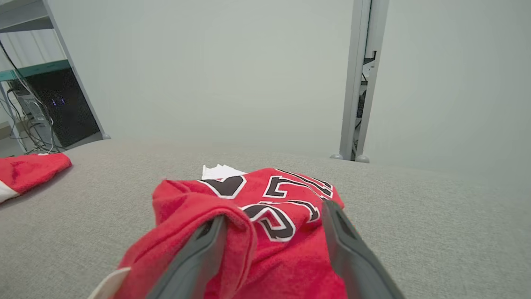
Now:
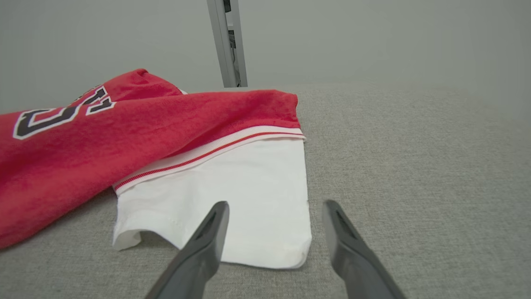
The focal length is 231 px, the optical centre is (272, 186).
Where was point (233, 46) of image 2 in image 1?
[359, 117]
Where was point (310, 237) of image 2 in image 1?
out of view
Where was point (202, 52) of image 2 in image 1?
[328, 115]
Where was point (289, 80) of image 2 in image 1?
[410, 152]
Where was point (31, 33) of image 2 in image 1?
[195, 82]
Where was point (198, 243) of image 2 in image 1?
on the gripper
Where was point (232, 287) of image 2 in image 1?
out of view
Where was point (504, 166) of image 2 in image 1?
out of view
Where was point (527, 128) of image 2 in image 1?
out of view
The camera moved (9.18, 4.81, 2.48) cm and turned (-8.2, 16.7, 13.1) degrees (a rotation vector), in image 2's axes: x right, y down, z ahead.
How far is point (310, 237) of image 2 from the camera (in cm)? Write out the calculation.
Match in image 1: out of view, so can't triangulate
Estimated depth ≈ 14.0 cm
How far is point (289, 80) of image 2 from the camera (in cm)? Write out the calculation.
Match in image 1: (410, 152)
Lens distortion: small
Corrected for the turn = (410, 152) rotated by (8.2, -16.7, -13.1) degrees = (320, 102)
Disparity in x = 320 − 289 = 31 px
Pixels from centre = 320 − 272 = 48 px
Depth = (focal length × move right − pixels from centre × move ahead) ÷ disparity = (231 × 9.18 − 48 × 2.48) ÷ 31 = (2120.58 − 119.04) ÷ 31 = 2001.54 ÷ 31 = 64.6 cm
